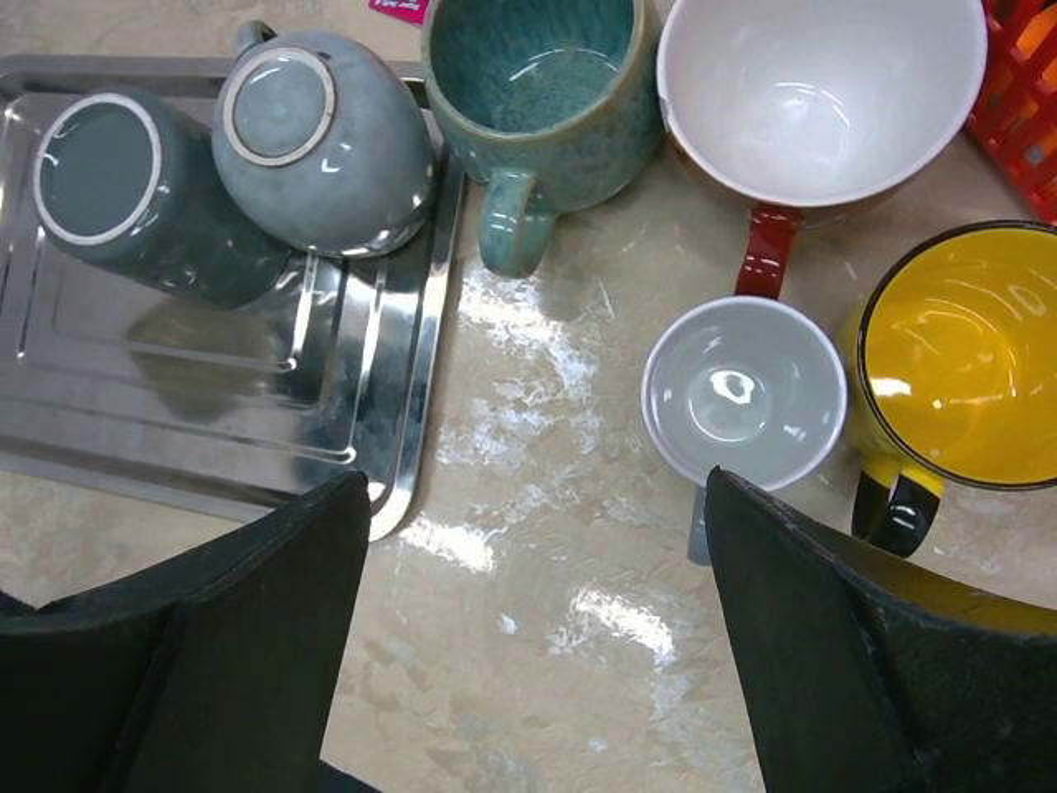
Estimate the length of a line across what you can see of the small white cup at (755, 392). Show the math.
Actual span ≈ 6.8 cm
Edges: (641, 384), (845, 399)
Span in pixels = sqrt((845 - 641)^2 + (399 - 384)^2) = 205 px
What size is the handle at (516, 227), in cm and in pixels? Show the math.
Actual span ≈ 4.3 cm
Edges: (507, 276), (527, 172)
Span in pixels = sqrt((527 - 507)^2 + (276 - 172)^2) = 106 px
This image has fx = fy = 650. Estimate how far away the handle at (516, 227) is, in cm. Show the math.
Distance = focal length * actual span / span in pixels = 650 * 4.3 / 106 = 26.4 cm
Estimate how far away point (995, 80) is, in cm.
24.6
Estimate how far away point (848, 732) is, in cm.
7.8
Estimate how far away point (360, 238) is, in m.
0.310
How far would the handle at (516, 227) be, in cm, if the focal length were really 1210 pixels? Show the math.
Distance = focal length * actual span / span in pixels = 1210 * 4.3 / 106 = 49.1 cm
